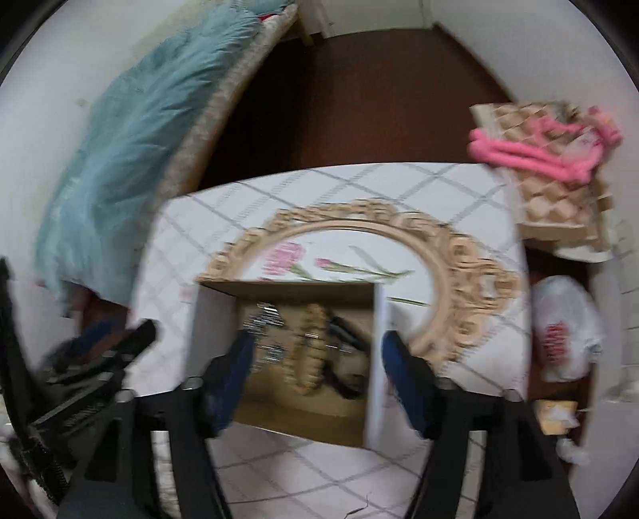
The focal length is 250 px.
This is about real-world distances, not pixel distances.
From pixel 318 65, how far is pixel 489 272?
166.0 cm

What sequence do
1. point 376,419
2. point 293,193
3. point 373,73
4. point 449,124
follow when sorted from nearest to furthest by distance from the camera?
point 376,419 < point 293,193 < point 449,124 < point 373,73

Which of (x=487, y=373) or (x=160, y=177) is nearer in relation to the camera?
(x=487, y=373)

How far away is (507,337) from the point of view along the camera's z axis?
0.18 meters

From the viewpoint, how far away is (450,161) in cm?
72.4

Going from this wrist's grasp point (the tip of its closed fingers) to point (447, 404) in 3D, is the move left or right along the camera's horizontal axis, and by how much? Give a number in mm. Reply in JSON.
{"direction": "right", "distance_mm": 43}

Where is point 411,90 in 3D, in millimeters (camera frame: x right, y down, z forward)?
(447, -873, 883)

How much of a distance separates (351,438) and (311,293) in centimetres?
12.4

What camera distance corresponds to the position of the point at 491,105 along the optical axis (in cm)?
48.9

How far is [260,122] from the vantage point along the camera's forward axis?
110.2cm

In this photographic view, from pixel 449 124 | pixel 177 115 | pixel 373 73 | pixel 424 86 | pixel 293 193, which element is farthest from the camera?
pixel 373 73

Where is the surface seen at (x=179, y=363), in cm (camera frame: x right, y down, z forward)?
(-19.1, 12.6, 28.5)

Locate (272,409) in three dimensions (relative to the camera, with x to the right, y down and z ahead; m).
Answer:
(-0.045, 0.135, 0.213)

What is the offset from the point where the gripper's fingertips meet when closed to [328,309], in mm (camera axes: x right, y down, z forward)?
(9, 0, 109)

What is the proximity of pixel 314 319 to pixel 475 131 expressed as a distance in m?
0.63

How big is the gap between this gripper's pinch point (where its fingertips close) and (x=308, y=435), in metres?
0.09

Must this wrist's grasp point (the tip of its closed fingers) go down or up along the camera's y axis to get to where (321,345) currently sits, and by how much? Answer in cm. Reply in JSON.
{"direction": "down", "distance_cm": 2.6}

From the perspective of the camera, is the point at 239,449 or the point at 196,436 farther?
the point at 239,449

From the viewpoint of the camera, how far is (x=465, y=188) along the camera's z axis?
0.23 meters

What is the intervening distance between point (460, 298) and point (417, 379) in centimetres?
15.8

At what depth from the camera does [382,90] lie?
3.056ft

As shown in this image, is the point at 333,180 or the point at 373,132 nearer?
the point at 333,180

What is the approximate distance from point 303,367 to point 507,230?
260mm

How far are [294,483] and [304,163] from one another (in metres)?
0.97

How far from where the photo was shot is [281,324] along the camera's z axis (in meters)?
0.25

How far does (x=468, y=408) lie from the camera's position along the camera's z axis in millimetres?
63

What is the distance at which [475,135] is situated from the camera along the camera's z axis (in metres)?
0.46
